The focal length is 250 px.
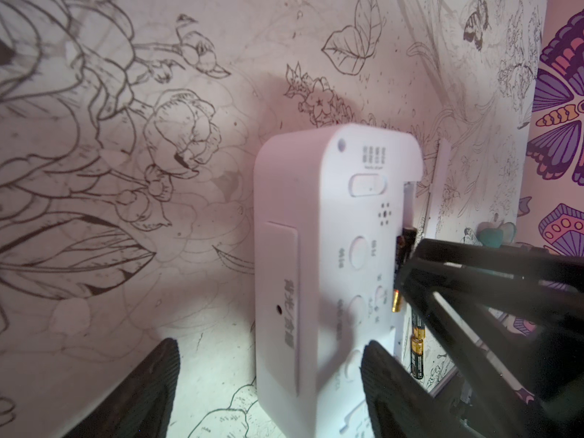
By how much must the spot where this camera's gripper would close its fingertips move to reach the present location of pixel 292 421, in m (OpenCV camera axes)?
(0.008, 0.031, 0.009)

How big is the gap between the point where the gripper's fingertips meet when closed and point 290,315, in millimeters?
16

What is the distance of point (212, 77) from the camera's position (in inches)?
3.89

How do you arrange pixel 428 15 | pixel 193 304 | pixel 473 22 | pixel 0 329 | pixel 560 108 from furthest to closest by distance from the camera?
pixel 560 108
pixel 473 22
pixel 428 15
pixel 193 304
pixel 0 329

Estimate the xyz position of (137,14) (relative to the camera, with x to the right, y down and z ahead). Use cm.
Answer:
(-5.3, -6.6, 7.9)

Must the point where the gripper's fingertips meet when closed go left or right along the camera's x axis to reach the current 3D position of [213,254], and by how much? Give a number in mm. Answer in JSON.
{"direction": "left", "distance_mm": 28}

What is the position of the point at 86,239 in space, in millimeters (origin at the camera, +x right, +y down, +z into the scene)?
(-69, 7, 77)

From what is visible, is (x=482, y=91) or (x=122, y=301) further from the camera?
(x=482, y=91)

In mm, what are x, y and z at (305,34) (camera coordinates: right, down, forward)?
(6, -91, 128)

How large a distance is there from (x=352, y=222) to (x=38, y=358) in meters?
0.11

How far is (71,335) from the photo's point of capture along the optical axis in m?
0.08

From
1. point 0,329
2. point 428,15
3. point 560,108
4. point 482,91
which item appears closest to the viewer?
point 0,329

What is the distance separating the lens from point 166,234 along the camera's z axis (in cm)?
9.4

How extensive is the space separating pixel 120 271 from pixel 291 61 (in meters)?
0.12

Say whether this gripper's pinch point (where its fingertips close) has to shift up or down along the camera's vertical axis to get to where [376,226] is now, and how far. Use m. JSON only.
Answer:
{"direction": "up", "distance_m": 0.046}

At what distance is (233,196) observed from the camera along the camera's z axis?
0.364 feet

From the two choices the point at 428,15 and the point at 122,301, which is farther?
the point at 428,15

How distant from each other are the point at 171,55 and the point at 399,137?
0.317 ft

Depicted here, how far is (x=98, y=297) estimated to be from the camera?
0.08 meters

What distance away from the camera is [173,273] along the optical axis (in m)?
0.10

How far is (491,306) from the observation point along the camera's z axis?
0.332ft

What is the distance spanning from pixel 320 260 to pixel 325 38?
0.12 meters

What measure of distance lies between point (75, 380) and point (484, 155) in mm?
453

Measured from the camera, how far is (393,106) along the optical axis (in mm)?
192

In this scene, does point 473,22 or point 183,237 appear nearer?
point 183,237

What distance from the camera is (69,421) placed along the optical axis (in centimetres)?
8.0

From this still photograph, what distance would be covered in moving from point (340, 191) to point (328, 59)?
0.09 m
